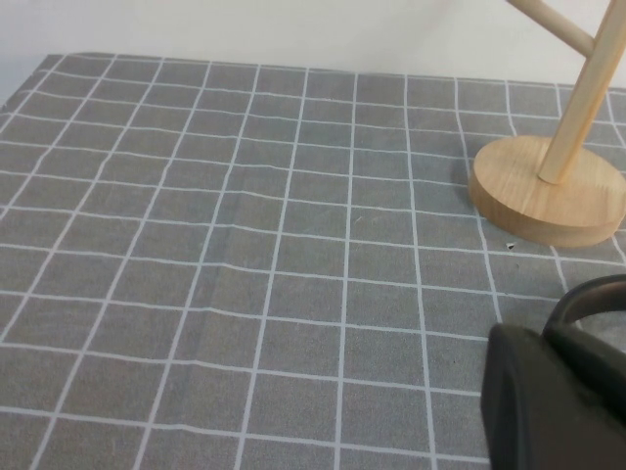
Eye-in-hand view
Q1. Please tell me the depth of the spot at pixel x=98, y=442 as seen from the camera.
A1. Approximately 294 mm.

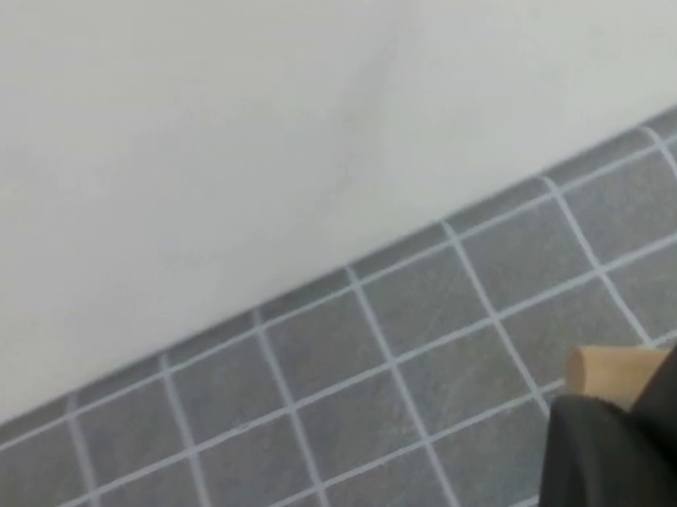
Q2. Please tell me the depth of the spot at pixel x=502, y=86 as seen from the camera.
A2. Approximately 362 mm.

